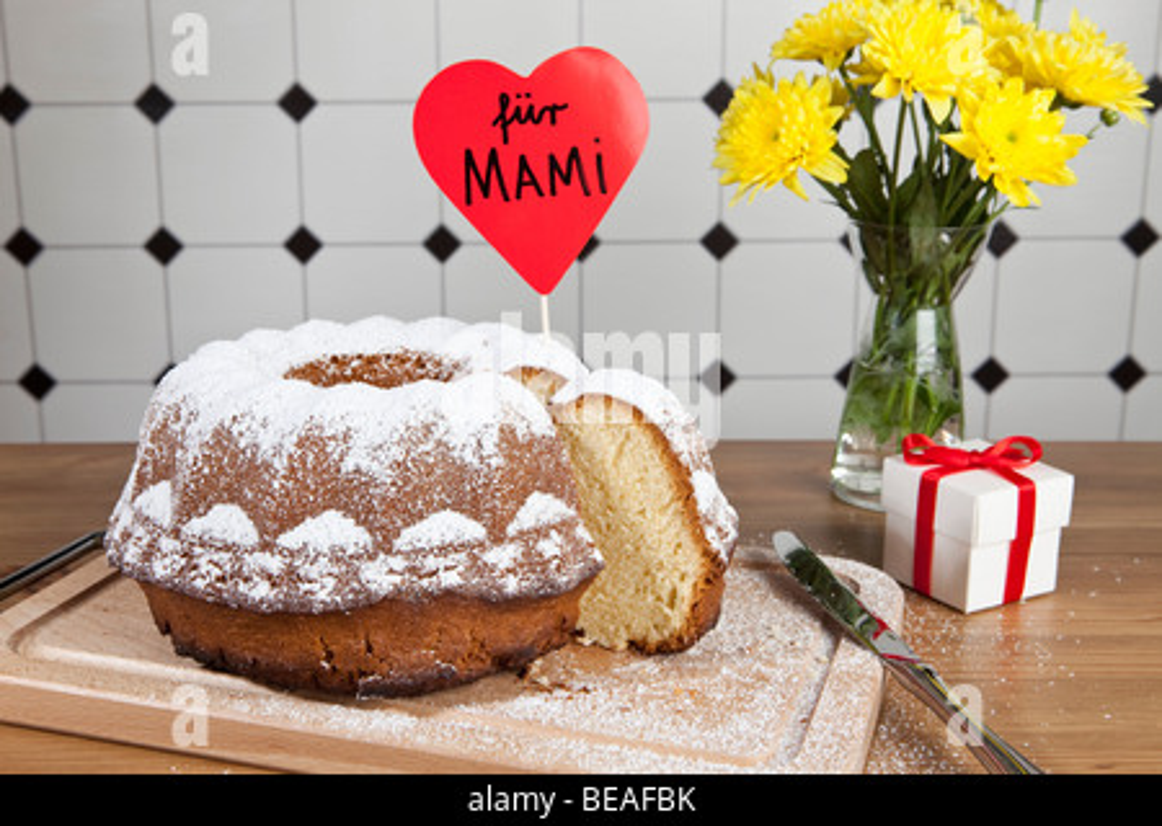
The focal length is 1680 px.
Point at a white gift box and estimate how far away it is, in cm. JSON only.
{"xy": [974, 530], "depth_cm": 74.1}
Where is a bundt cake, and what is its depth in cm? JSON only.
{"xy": [411, 509], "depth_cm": 65.4}
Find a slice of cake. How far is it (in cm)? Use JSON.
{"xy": [646, 512], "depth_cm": 71.3}
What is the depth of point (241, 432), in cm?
66.7
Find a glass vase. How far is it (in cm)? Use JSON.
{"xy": [902, 349], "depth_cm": 85.4}
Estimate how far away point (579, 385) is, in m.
0.714
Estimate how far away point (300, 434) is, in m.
0.658
